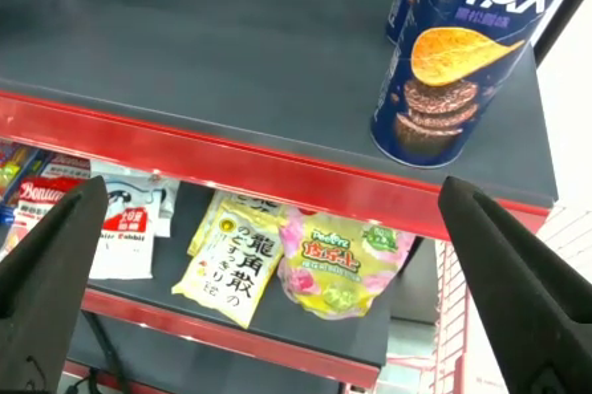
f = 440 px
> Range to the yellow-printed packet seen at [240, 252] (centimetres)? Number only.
70.8
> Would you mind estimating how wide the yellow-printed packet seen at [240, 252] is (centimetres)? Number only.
12.2
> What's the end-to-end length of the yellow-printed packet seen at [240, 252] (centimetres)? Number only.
17.3
